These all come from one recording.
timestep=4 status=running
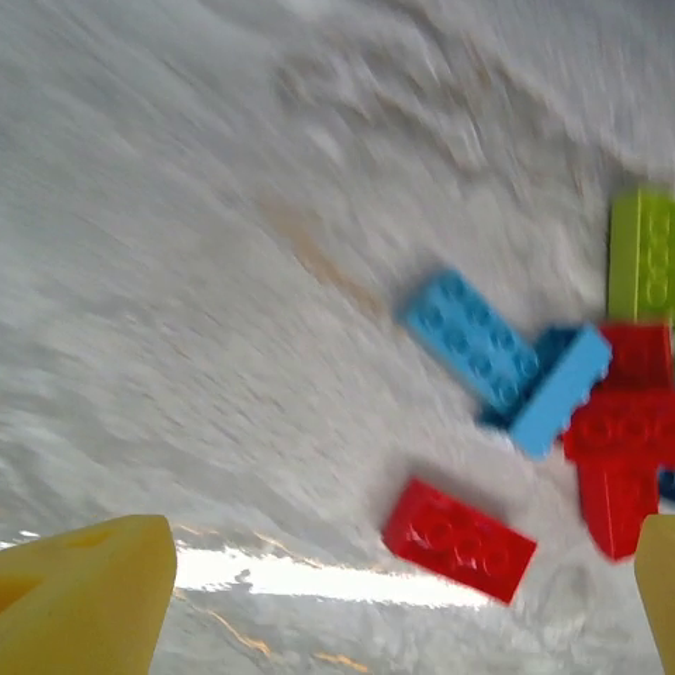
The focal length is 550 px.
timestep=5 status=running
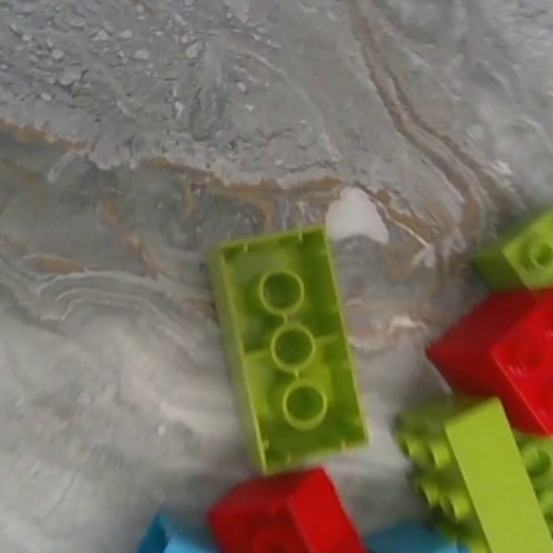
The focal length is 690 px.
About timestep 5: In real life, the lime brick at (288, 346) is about 6 cm long.
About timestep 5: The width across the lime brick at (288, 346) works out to 3 cm.
